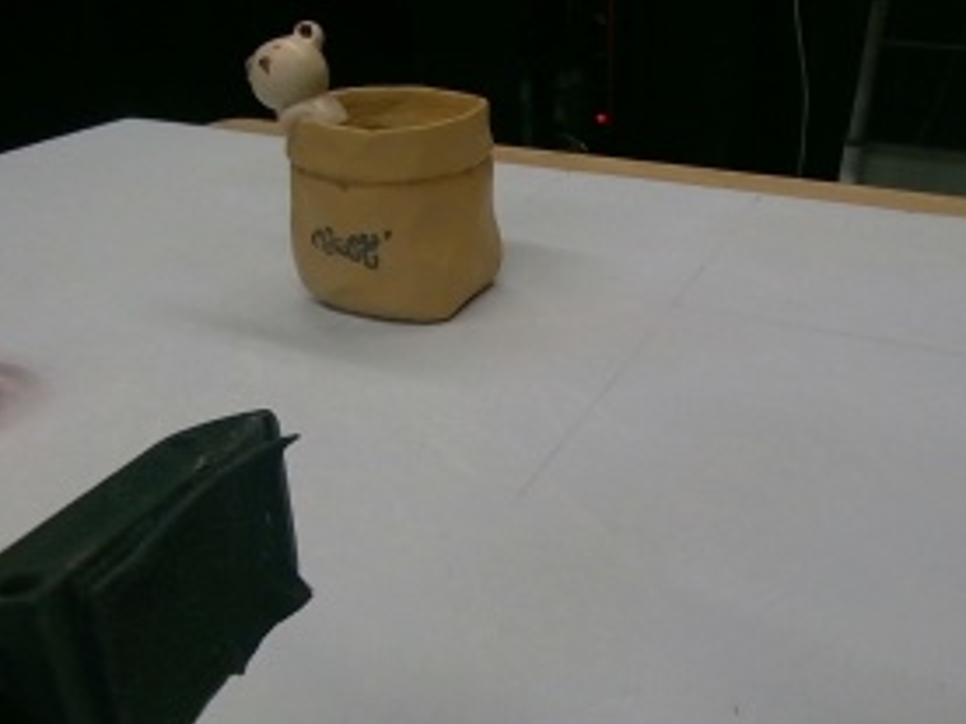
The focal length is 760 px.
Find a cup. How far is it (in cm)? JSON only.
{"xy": [390, 204], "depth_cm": 27.8}
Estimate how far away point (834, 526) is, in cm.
20.7
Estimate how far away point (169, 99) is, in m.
1.352
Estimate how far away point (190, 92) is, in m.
1.379
